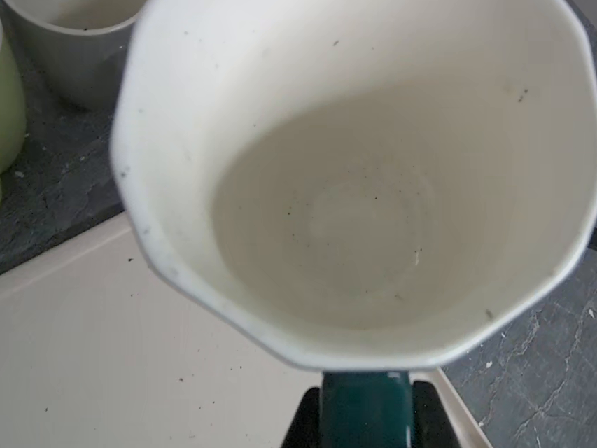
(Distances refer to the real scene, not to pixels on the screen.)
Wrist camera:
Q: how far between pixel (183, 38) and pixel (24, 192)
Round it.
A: 0.30 m
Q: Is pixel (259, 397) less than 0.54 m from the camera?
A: yep
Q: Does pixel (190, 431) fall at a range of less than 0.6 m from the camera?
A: yep
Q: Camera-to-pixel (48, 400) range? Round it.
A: 0.30 m
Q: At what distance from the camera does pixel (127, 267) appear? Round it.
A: 0.33 m
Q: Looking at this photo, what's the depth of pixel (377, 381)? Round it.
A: 0.08 m
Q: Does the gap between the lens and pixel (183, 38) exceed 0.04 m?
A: yep
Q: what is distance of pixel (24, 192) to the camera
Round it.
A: 0.34 m
